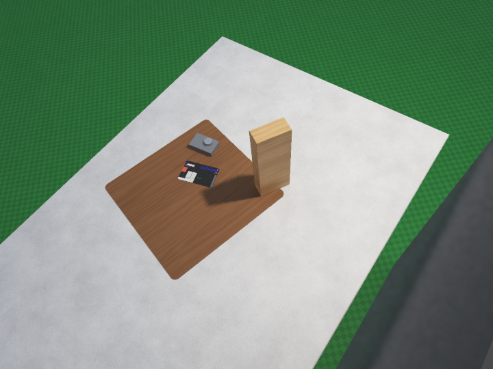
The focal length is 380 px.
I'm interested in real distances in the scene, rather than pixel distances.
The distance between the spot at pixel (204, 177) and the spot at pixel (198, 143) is 4 inches.
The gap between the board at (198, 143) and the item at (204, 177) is 1 inch.
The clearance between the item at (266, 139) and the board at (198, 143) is 5 inches.
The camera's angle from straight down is 31°.
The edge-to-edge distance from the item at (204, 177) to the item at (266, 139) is 4 inches.
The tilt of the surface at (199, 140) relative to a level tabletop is 0°.
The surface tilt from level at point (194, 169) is 0°.
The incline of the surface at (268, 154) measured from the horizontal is 90°.
